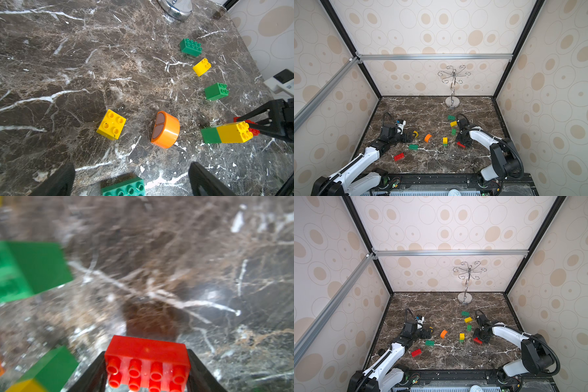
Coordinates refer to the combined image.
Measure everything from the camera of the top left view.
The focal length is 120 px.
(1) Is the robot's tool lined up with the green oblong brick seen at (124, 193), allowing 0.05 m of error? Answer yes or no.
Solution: no
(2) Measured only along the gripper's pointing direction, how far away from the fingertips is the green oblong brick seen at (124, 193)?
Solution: about 0.031 m
